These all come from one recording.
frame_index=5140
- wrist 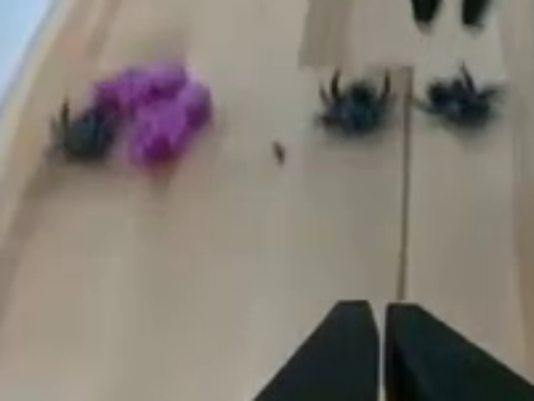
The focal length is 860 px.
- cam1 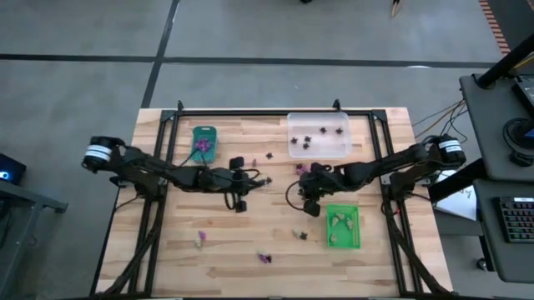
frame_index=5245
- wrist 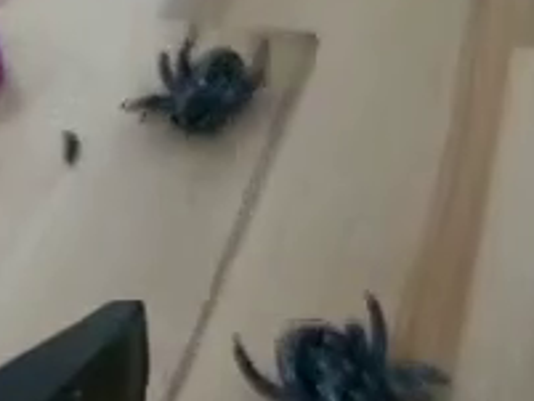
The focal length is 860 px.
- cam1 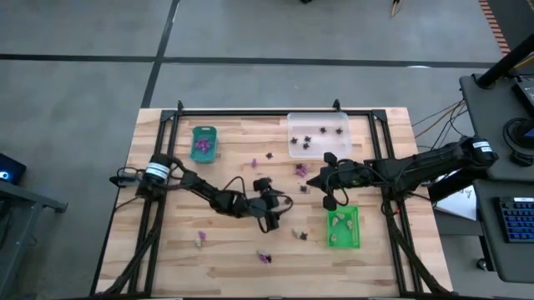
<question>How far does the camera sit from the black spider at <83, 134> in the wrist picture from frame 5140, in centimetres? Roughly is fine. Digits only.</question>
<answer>31</answer>
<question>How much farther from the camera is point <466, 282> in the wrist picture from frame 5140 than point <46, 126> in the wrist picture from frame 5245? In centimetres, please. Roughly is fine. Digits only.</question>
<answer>6</answer>
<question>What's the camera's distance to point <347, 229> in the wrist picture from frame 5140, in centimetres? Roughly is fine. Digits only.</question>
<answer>27</answer>
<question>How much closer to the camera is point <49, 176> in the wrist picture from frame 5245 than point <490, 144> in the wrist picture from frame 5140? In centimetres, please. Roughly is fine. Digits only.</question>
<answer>10</answer>
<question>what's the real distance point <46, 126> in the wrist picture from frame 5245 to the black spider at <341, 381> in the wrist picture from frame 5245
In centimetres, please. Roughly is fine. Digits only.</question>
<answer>9</answer>
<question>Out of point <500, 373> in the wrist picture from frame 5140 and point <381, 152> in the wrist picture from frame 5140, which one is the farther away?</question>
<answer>point <381, 152> in the wrist picture from frame 5140</answer>
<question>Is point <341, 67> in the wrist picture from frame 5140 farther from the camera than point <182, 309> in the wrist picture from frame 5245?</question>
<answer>yes</answer>
